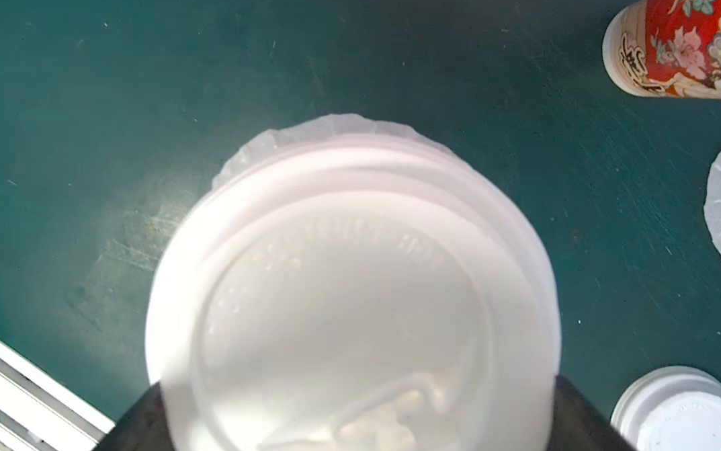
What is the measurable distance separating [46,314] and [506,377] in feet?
1.138

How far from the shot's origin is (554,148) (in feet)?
1.042

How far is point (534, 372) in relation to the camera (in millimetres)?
96

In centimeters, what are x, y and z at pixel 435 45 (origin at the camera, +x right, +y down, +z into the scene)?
(5.2, -11.8, 30.4)

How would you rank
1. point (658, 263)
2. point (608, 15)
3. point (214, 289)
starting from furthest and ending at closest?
point (658, 263) → point (608, 15) → point (214, 289)

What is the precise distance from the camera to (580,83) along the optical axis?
0.311 metres

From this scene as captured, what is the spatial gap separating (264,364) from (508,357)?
48 mm

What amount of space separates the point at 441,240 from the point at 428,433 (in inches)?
1.44

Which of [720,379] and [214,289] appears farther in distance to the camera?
[720,379]

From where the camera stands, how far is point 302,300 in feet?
0.298

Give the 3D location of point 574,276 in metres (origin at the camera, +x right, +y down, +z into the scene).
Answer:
(0.151, 0.031, 0.333)

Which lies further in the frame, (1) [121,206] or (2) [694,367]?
(2) [694,367]

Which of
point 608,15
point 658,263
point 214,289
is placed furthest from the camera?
point 658,263

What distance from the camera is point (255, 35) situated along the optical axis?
0.300m

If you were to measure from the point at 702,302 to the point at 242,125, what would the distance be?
1.137 feet

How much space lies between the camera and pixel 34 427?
0.343 meters

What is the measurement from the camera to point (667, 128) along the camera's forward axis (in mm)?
317

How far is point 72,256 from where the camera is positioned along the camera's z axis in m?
0.322

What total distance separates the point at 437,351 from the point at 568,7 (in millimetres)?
294

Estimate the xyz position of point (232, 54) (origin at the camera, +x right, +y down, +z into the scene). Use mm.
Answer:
(-90, -112, 302)

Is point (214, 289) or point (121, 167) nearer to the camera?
point (214, 289)

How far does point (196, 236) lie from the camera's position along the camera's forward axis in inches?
3.49

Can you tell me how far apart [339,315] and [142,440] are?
0.132 feet
